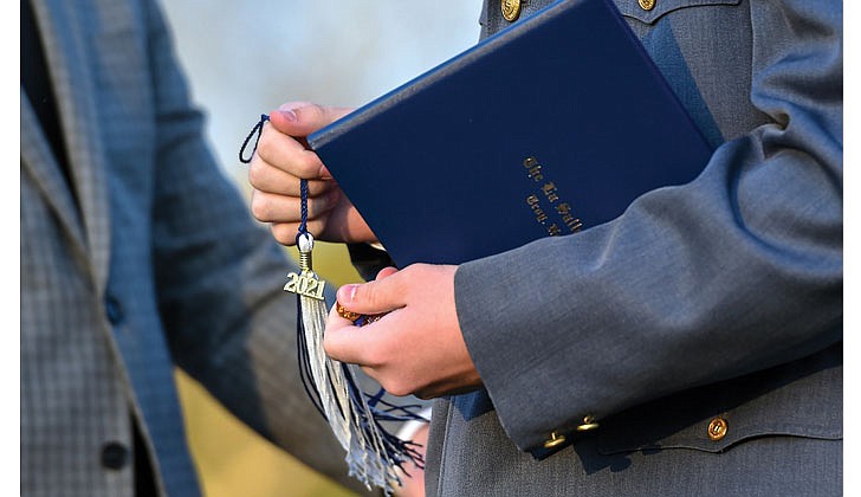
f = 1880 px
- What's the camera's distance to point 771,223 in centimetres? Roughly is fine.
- Point 771,223 is at a depth of 98 cm.
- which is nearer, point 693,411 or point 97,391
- In the depth comparison of point 693,411 and point 97,391, the closer one is point 693,411.
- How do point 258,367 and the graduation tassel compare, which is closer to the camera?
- Between point 258,367 and the graduation tassel, the one that comes first in depth is the graduation tassel.
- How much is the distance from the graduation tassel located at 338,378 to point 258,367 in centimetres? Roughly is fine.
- distance from the graduation tassel located at 338,378 to point 258,367 is roughly 59 cm
